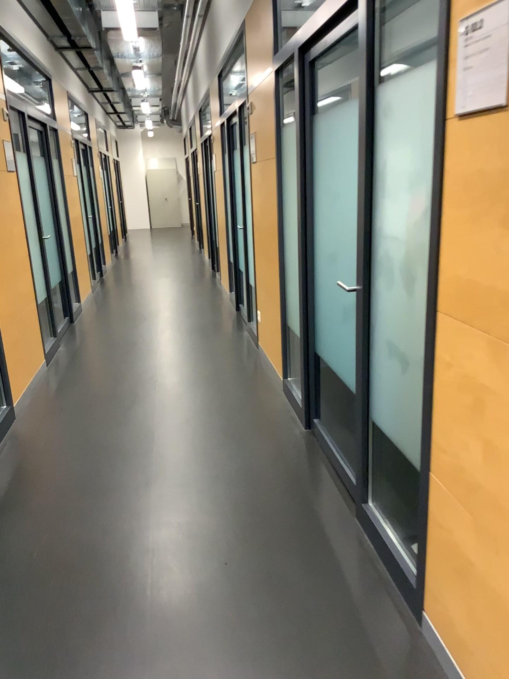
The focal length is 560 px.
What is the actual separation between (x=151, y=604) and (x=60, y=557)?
0.50 m

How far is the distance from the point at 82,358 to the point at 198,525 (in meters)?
2.74

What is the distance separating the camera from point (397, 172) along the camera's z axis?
1.85m

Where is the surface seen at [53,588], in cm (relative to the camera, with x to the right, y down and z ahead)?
(-74, 95, 209)

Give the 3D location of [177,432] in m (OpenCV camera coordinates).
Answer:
(-0.45, 0.60, 3.35)

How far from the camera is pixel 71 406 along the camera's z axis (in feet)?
12.5

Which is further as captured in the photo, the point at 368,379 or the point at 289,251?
the point at 289,251

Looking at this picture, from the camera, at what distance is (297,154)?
2936mm

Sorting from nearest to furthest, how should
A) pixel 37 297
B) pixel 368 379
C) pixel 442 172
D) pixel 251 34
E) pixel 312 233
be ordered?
pixel 442 172 → pixel 368 379 → pixel 312 233 → pixel 251 34 → pixel 37 297

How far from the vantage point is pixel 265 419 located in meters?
3.50

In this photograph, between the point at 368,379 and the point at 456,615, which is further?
the point at 368,379

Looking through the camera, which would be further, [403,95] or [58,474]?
[58,474]

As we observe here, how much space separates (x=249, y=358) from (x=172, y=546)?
2.47m

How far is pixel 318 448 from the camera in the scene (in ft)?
10.2

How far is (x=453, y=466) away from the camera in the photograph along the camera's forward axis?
5.00 ft

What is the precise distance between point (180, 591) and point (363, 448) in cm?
125

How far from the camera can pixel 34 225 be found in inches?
183

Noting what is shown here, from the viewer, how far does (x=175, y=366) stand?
14.8ft

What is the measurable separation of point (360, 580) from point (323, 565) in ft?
0.52

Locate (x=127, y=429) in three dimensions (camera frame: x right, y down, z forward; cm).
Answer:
(-76, 59, 341)

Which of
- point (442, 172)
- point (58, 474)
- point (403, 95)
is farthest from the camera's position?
point (58, 474)

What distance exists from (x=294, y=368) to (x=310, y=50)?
1748 millimetres

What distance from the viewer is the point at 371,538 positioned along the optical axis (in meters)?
2.23
